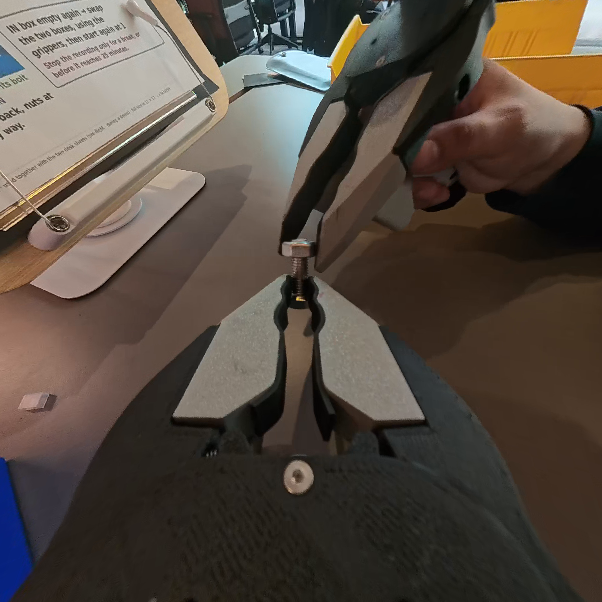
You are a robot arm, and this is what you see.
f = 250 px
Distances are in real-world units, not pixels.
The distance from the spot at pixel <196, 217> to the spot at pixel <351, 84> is 22.3 cm.
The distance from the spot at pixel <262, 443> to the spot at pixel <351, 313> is 11.9 cm.
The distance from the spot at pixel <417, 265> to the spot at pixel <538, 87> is 19.8 cm.
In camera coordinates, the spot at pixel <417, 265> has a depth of 23.6 cm.
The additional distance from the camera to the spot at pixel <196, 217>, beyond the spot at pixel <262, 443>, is 14.3 cm.
